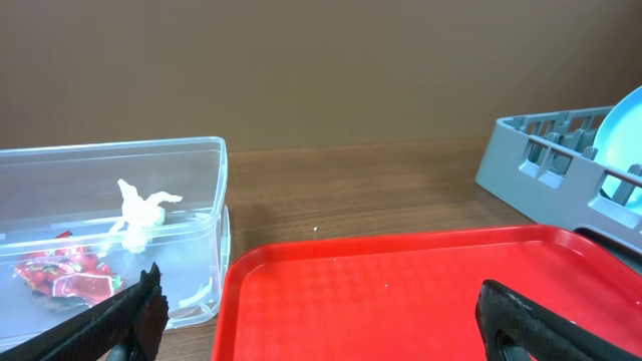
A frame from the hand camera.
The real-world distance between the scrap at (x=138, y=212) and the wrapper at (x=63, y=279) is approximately 14 cm.
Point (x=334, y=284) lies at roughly 33 cm from the camera.
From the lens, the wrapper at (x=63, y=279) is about 24 cm away.
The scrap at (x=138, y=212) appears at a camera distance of 38 cm.
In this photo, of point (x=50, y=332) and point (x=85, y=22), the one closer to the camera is point (x=50, y=332).
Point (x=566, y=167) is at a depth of 39 cm.
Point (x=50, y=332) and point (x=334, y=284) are 28 cm apart.
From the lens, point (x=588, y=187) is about 36 cm away.
